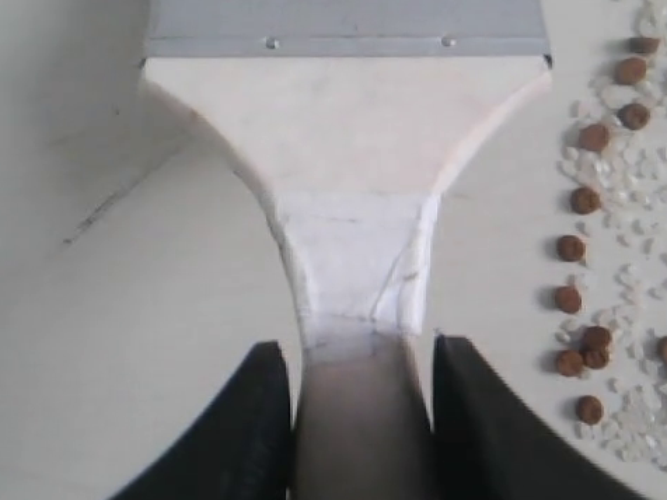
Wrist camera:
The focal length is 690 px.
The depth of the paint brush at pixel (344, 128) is 10.2cm.
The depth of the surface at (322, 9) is 10.3cm.
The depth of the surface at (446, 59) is 10.3cm.
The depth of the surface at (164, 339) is 21.4cm.
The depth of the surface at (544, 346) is 20.3cm.
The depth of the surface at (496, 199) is 19.7cm.
